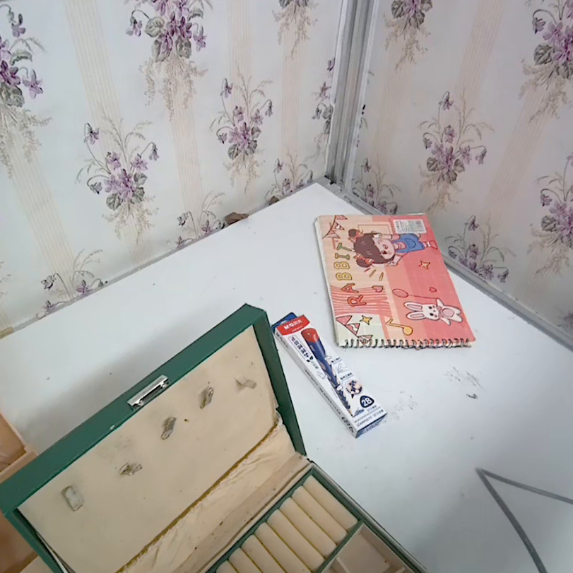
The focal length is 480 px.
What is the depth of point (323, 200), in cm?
88.0
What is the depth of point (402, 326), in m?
0.671
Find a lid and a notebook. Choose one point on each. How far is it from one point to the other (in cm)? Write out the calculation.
Lid: pixel (106, 489), depth ≈ 36.3 cm
Notebook: pixel (393, 295), depth ≈ 71.1 cm
Offset across the image ≈ 35.6 cm
Depth offset = 71.1 - 36.3 = 34.8 cm
Distance = √(offset across the image² + depth offset²) = √(35.6² + 34.8²) = 49.8 cm
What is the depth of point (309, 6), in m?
0.728
